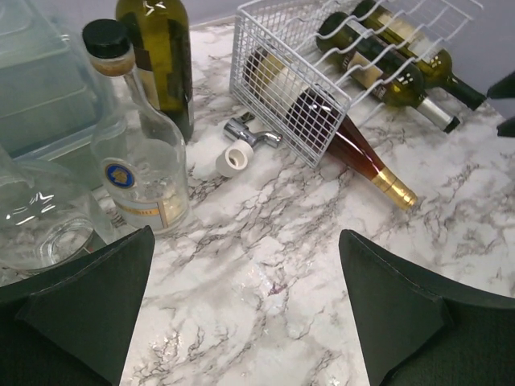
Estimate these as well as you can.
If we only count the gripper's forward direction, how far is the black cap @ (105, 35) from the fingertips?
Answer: 12.7 cm
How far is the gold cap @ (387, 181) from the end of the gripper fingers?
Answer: 35.0 cm
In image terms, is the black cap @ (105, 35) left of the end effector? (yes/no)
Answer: yes
